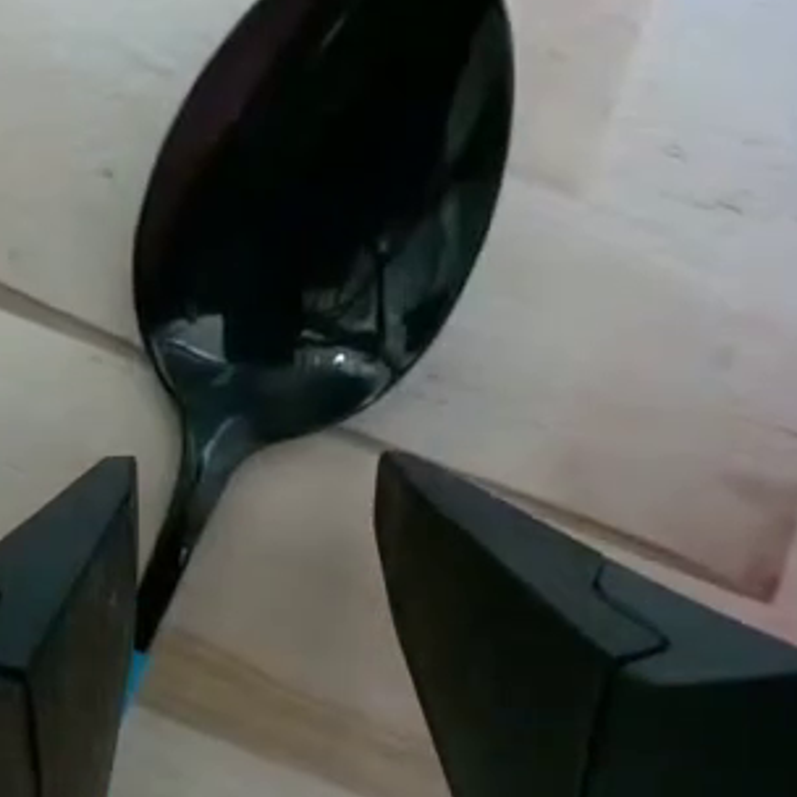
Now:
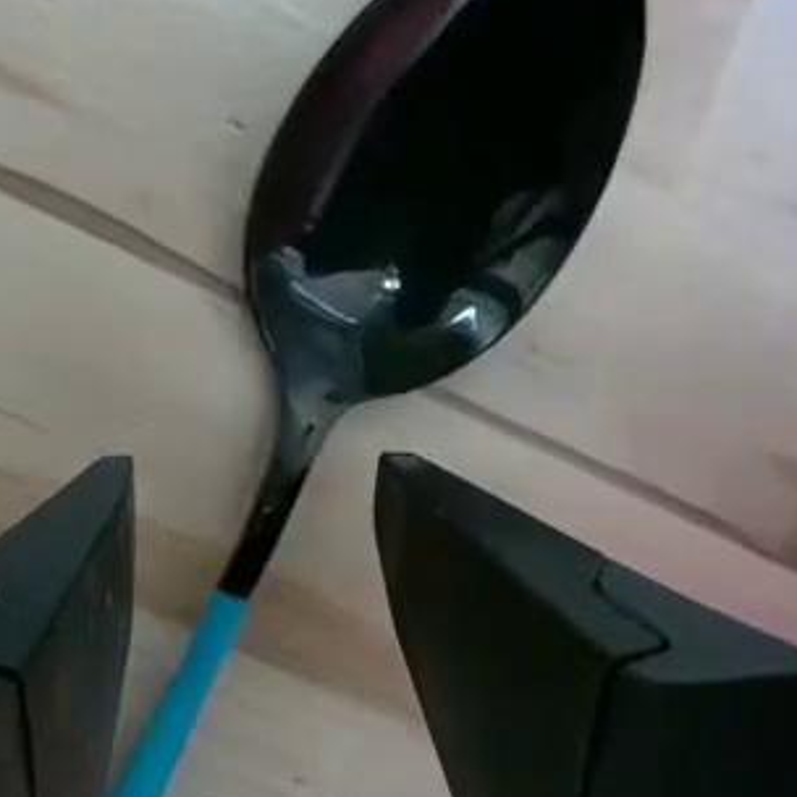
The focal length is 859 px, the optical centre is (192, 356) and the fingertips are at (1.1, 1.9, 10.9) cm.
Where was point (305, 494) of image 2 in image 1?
[203, 543]
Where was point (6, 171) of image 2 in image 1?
out of view
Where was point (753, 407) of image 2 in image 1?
[697, 423]
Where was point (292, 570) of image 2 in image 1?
[189, 620]
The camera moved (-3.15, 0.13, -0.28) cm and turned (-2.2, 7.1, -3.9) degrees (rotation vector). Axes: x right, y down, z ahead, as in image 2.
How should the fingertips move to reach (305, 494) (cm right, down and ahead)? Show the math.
In image 1: (203, 543)
Lens distortion: small
Without the rotation = (203, 543) rotated by (2.2, -7.1, 3.9) degrees = (85, 507)
Shift in x = 85 - 305 = -220 px
Pixels from centre = 85 - 192 = -107 px
Depth = (focal length × move right - pixels from centre × move ahead) / shift = (859 × (-3.15) - (-107) × (-0.28)) / (-220) = (-2705.85 - 29.96) / (-220) = -2735.81 / (-220) = 12.4 cm
Right of the camera = (x - centre x) × depth / focal length = (305 - 192) × 12.4 / 859 = 1.6 cm
Down from the camera = (y - centre y) × depth / focal length = (494 - 356) × 12.4 / 859 = 2.0 cm
Offset = (right, down, depth) - fingertips = (1.6, 2.0, 12.4) - (1.1, 1.9, 10.9) = (0.5, 0.1, 1.5) cm
Is that point where the fingertips would close? maybe
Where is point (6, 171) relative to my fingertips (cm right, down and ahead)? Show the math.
In image 1: out of view, so can't triangulate
Depth by eye ≈ 11.8 cm
Right of the camera = (x - centre x) × depth / focal length = (6 - 192) × 11.8 / 859 = -2.6 cm
Down from the camera = (y - centre y) × depth / focal length = (171 - 356) × 11.8 / 859 = -2.5 cm
Offset = (right, down, depth) - fingertips = (-2.6, -2.5, 11.8) - (1.1, 1.9, 10.9) = (-3.7, -4.4, 0.9) cm
Is that point where the fingertips would close? no
